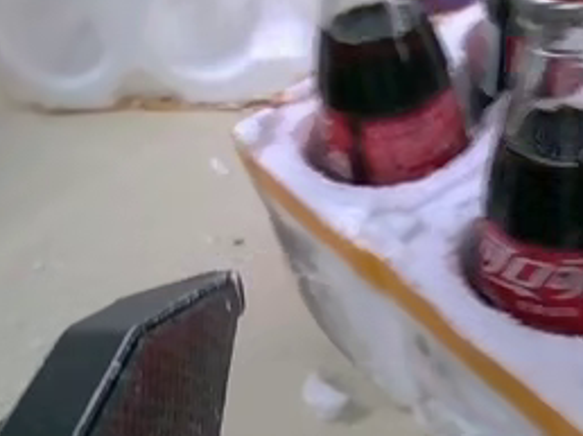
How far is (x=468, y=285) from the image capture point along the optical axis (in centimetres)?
25.1

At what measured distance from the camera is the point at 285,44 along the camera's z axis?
50.2 centimetres

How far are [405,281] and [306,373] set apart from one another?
0.128 meters

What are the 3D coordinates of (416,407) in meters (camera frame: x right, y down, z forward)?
(0.044, 0.067, 0.308)

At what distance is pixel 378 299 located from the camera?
0.282 meters

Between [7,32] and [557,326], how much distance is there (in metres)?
0.392

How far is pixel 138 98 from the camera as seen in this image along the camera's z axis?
0.547 meters

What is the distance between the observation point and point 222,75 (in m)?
0.519

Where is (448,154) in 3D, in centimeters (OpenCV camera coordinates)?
(5.4, -2.1, 30.0)

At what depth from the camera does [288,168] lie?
12.08 inches

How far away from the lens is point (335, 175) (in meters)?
0.310

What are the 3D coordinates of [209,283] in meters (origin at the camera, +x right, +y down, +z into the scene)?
(-0.008, 0.007, 0.095)

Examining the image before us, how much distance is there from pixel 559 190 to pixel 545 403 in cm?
5.3

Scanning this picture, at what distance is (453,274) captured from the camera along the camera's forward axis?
252 mm

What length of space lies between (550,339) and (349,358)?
144 mm

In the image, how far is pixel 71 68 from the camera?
1.735 ft
